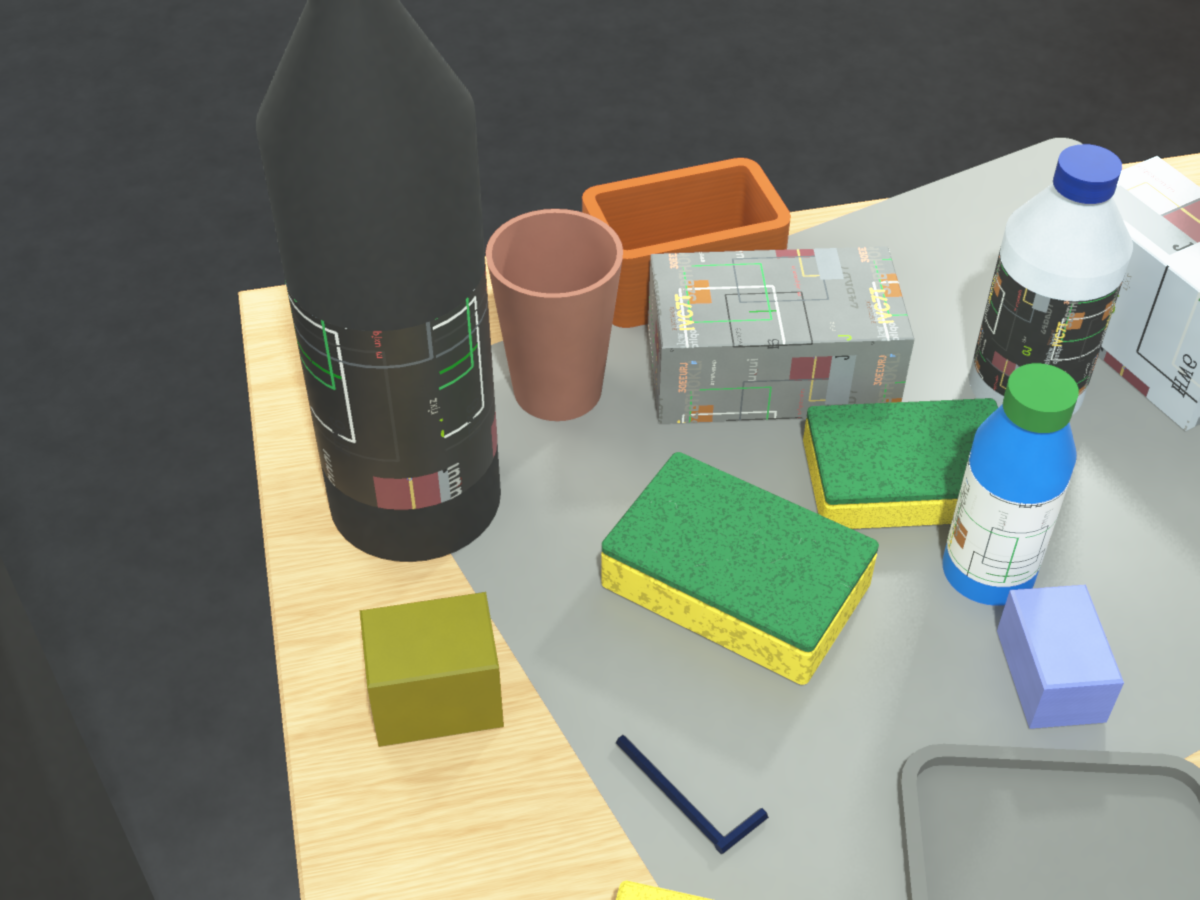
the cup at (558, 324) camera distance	30 in
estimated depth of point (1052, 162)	39 in
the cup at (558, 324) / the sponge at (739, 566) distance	6 in
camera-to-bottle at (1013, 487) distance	27 in
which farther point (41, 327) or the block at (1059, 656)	point (41, 327)
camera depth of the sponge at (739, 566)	28 in
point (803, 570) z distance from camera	28 in
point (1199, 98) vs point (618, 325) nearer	point (618, 325)
